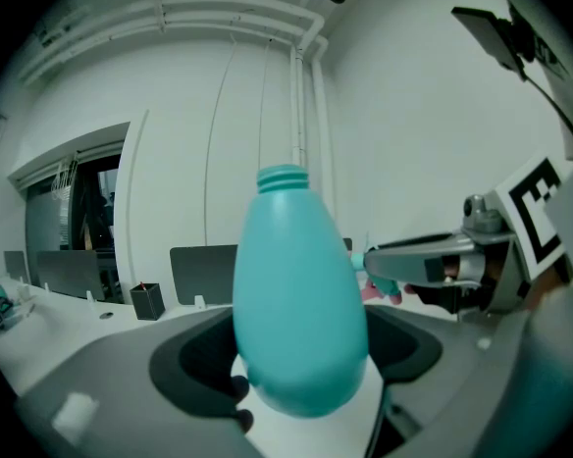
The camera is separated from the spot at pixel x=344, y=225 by 97.7 cm.
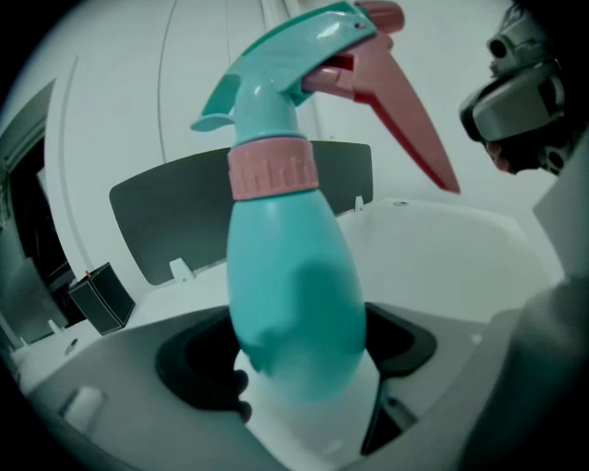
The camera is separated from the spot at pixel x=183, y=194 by 23.6 cm.
